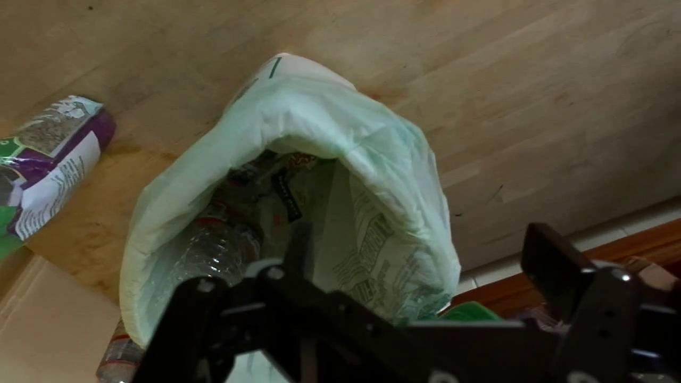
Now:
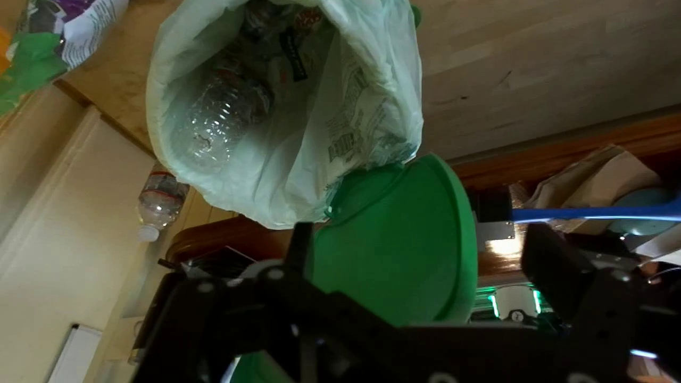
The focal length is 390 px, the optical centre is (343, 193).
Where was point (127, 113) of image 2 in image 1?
[87, 267]
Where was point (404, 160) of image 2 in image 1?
[437, 311]
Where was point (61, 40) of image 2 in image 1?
[18, 210]
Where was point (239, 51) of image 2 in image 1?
[225, 195]
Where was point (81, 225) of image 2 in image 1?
out of view
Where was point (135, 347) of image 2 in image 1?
out of view
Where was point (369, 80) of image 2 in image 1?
[395, 228]
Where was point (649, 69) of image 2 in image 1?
[631, 172]
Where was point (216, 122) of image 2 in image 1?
hidden
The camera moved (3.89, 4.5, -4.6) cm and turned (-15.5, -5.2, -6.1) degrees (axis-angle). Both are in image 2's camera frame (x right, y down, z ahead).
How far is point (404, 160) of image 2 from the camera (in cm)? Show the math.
In image 1: (437, 311)
Lens distortion: small
With the camera's turn undone = (437, 311) rotated by (15.5, 5.2, 6.1) degrees = (463, 215)
Shift in x = 463 − 404 = 59 px
Pixels from centre = 463 − 343 = 120 px
Depth = (focal length × move right − pixels from centre × move ahead) ÷ shift = (390 × 3.89 − 120 × (-4.6)) ÷ 59 = (1517.1 − (-552)) ÷ 59 = 2069.1 ÷ 59 = 35.1 cm
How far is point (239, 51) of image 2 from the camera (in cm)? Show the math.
In image 1: (225, 195)
Lens distortion: small
With the camera's turn undone = (225, 195) rotated by (15.5, 5.2, 6.1) degrees = (265, 77)
Shift in x = 265 − 239 = 26 px
Pixels from centre = 265 − 343 = -78 px
Depth = (focal length × move right − pixels from centre × move ahead) ÷ shift = (390 × 3.89 − (-78) × (-4.6)) ÷ 26 = (1517.1 − 358.8) ÷ 26 = 1158.3 ÷ 26 = 44.5 cm
